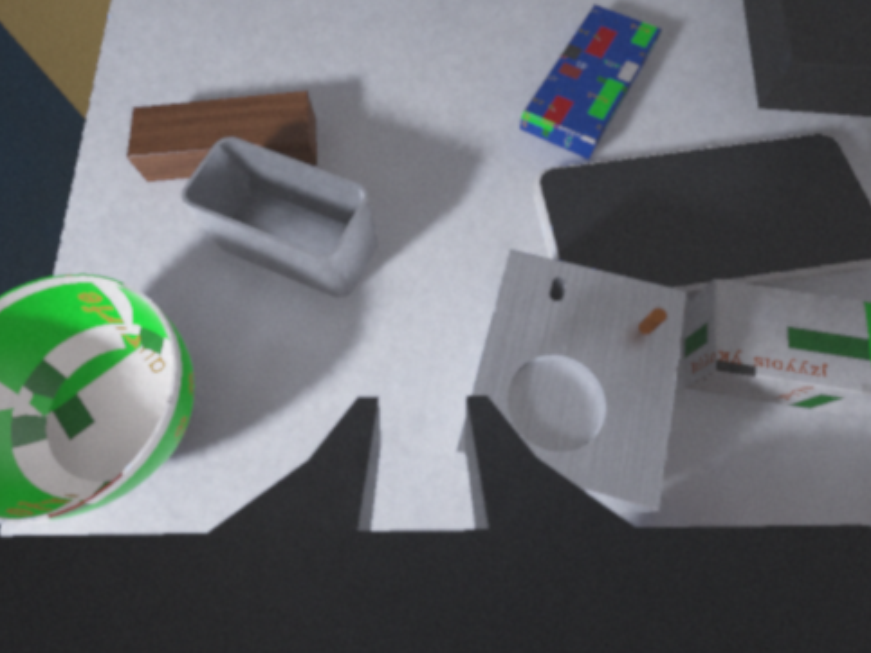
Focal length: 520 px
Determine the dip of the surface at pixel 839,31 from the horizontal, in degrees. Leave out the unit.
0
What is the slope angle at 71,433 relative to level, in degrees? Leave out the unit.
0
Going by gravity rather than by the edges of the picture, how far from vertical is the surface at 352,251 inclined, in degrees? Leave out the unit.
0
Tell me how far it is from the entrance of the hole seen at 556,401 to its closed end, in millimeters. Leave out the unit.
5
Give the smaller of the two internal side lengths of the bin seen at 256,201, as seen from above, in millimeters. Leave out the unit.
32
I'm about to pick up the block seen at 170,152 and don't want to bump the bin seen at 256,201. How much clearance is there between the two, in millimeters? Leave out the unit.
10
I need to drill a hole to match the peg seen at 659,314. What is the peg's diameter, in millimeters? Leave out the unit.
5
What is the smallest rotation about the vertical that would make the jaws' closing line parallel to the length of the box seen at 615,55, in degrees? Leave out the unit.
59
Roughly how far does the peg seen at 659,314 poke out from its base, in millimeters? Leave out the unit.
11
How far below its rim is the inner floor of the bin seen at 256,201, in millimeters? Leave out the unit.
34
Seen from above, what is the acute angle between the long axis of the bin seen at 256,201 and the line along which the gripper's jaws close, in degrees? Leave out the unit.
25
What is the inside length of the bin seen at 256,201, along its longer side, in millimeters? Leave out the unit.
65
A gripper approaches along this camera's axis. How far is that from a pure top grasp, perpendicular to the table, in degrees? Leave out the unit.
21
